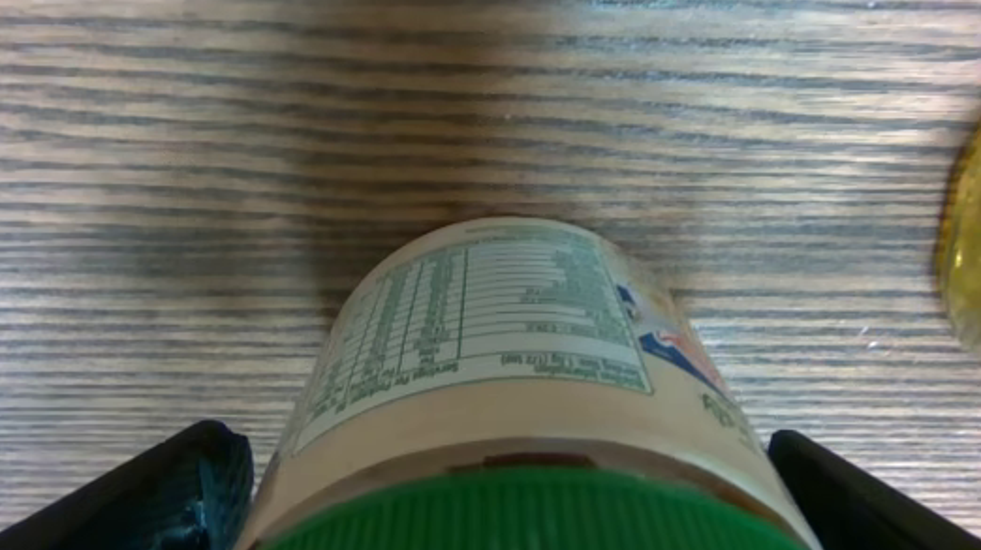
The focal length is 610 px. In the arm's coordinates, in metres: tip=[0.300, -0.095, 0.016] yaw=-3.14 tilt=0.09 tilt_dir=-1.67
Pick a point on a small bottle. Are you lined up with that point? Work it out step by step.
Small bottle: pixel (497, 353)
Spot straight below the gripper: (492, 367)
Error right in the image ≈ 0.000 m
Error up in the image ≈ 0.028 m
Image right, in the arm's axes = (cos(yaw), sin(yaw)) = (cos(-3.14), sin(-3.14)) = (-1.000, -0.002)
Image up, in the arm's axes = (-sin(yaw), cos(yaw)) = (0.002, -1.000)
Move = error right × image right + error up × image up = 0.000 × (-1.000, -0.002) + 0.028 × (0.002, -1.000) = (0.000, -0.028) m
New position = tip + move = (0.300, -0.095) + (0.000, -0.028) = (0.300, -0.123) m
Distance to move = √(0.000² + (-0.028)²) = 0.028 m
Lined up (within 0.02 m)? 0.028 ≥ 0.02, so no
